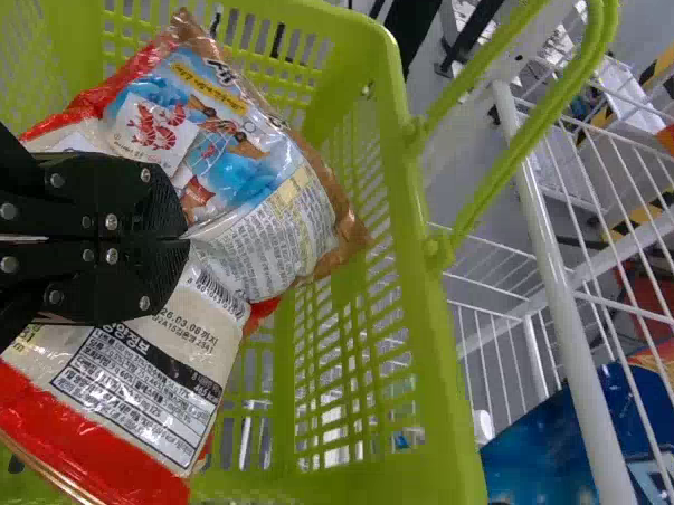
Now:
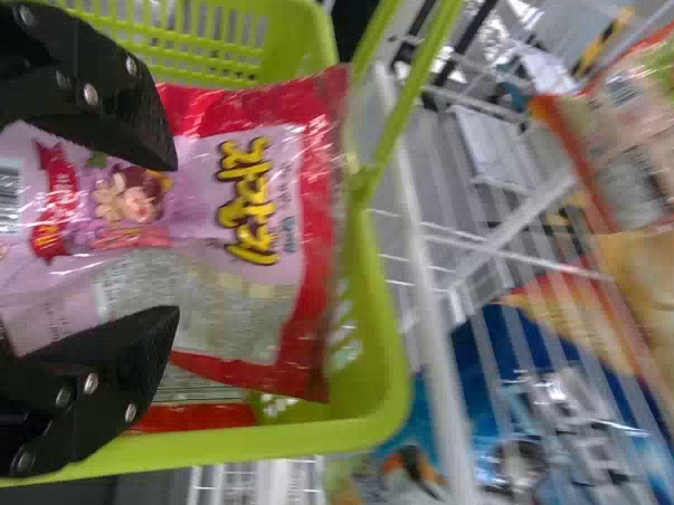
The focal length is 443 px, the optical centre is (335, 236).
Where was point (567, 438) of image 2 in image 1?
out of view
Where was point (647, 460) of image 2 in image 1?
out of view
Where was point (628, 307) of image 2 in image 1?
out of view
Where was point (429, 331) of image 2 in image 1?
[593, 417]
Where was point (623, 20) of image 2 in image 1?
out of view
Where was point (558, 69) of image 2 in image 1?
[626, 77]
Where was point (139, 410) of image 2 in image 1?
on the gripper
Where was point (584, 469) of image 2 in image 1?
out of view
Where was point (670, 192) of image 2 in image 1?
out of view
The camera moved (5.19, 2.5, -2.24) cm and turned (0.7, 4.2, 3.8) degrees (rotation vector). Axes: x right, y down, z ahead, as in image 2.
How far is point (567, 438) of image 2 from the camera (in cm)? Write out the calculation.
Same point in image 1: out of view, so can't triangulate
Depth ~ 26.9 cm
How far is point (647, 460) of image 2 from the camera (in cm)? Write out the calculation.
Same point in image 1: out of view, so can't triangulate
Depth ~ 24.8 cm
